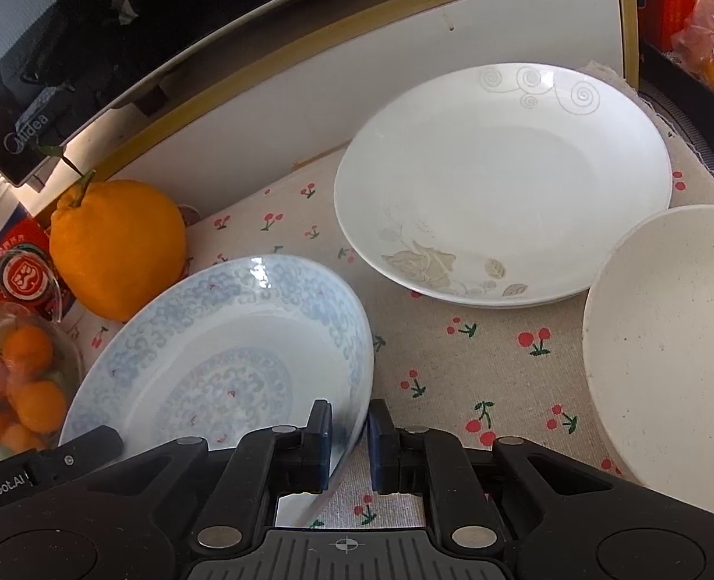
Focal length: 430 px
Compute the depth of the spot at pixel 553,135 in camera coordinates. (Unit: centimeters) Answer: Along the camera's viewing axis, the spot at pixel 553,135 is 22.6 cm out.
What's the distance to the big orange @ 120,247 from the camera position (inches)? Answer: From the viewpoint of this photo, the big orange @ 120,247 is 9.0 in away.
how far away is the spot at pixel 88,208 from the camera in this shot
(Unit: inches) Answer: Relative to the camera, the spot at pixel 88,208 sits at a depth of 8.6 in.
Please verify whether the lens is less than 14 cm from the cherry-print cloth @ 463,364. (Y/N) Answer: N
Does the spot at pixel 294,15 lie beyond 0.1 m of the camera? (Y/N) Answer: Y
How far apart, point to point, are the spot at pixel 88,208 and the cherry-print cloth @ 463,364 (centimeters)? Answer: From the spot at pixel 88,208 to the cherry-print cloth @ 463,364 it is 22.2 cm.
